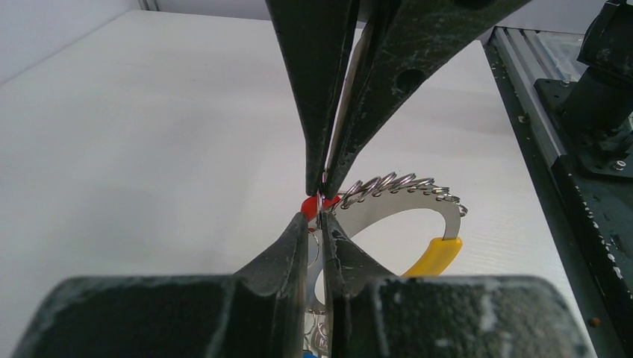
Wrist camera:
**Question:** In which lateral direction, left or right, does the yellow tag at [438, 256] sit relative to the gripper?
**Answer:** right

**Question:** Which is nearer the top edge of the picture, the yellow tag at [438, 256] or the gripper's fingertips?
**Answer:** the gripper's fingertips

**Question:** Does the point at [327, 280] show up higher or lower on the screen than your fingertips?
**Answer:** lower

